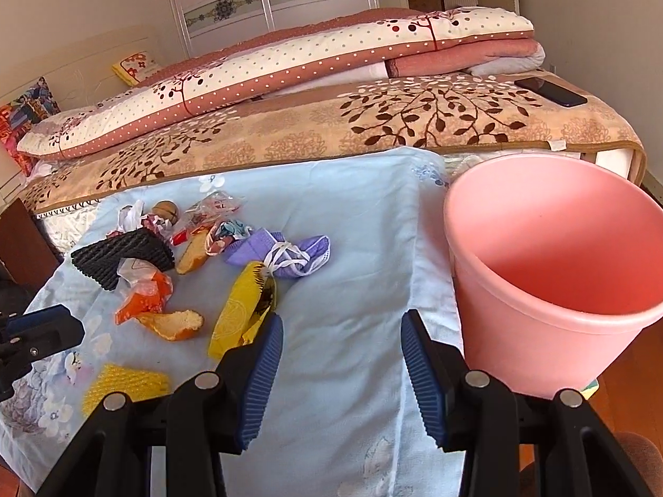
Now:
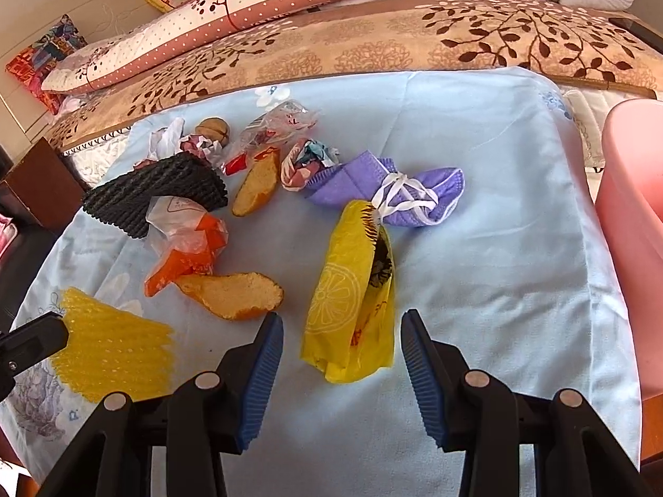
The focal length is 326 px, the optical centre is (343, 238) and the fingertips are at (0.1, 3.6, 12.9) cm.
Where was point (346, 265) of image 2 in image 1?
[239, 299]
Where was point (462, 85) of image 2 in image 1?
[353, 169]
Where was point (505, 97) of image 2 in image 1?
[384, 176]
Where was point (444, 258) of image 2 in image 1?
[311, 296]
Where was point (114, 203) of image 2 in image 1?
[94, 260]
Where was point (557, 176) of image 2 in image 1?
[404, 233]
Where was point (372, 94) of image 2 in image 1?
[283, 182]
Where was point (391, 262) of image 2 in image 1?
[272, 300]
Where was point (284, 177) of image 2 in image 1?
[206, 247]
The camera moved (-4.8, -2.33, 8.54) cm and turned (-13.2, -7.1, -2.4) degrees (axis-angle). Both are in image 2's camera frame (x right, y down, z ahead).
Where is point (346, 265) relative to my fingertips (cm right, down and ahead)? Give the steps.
Match in image 1: (239, 299)
Lens distortion: too large to triangulate
Estimated depth ≈ 14.8 cm
Right of the camera = (x - centre x) * depth / focal length = (346 - 343) * 14.8 / 326 = 0.1 cm
Down from the camera = (y - centre y) * depth / focal length = (265 - 238) * 14.8 / 326 = 1.2 cm
From the fingertips = (right, down, depth) - fingertips = (0.1, 1.2, 14.8) - (0.1, 3.6, 12.9) = (0.0, -2.4, 1.9) cm
Between the fingers? no
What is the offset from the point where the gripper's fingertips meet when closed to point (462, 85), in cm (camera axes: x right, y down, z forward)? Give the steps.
Match in image 1: (353, 169)
Lens distortion: too large to triangulate
Estimated depth ≈ 25.8 cm
Right of the camera ≈ 10.8 cm
Down from the camera ≈ -13.9 cm
From the fingertips = (right, down, depth) - fingertips = (10.8, -13.9, 25.8) - (0.1, 3.6, 12.9) = (10.7, -17.5, 12.9) cm
Between the fingers? no
